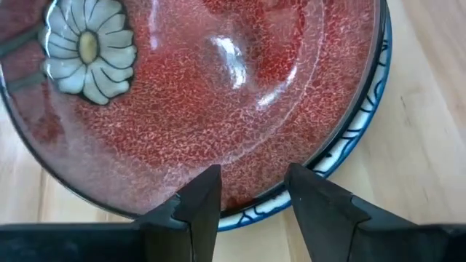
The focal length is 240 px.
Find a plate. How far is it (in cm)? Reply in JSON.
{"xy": [159, 88], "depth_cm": 14.4}
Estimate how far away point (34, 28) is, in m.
0.13
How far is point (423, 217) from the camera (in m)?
0.11
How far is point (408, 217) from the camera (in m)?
0.11
